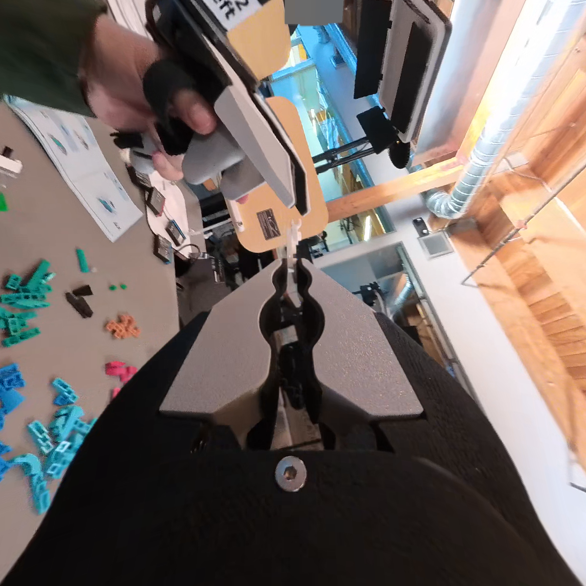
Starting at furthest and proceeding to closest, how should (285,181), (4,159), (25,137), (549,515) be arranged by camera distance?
1. (549,515)
2. (25,137)
3. (4,159)
4. (285,181)

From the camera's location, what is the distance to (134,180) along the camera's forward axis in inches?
21.27

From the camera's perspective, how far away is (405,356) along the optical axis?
7.9 cm

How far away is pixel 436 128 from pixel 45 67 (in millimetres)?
3281

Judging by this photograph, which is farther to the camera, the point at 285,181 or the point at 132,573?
the point at 285,181

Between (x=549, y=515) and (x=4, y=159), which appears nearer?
(x=4, y=159)

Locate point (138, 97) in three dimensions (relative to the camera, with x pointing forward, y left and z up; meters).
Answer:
(0.178, 0.103, 0.131)

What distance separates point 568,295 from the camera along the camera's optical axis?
240.4 centimetres

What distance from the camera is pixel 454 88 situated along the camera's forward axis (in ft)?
7.422

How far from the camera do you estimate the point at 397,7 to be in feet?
2.017

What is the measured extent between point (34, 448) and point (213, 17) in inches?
15.45

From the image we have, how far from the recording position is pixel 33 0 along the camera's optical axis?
15.3 cm

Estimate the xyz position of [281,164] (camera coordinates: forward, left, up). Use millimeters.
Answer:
(141, 6, 68)

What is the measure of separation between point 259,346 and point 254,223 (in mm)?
602

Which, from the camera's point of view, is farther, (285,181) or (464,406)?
(285,181)

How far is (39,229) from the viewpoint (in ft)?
1.057

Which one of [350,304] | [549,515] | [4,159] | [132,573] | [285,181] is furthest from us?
[549,515]

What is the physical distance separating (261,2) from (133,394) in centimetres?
25.3

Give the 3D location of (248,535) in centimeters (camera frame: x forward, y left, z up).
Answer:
(4.4, 0.7, -3.8)

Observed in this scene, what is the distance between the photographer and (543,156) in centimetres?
263.5

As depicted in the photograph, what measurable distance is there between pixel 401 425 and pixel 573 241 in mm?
3542

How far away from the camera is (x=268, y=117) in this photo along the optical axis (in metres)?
0.170

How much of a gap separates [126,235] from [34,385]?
0.287 m
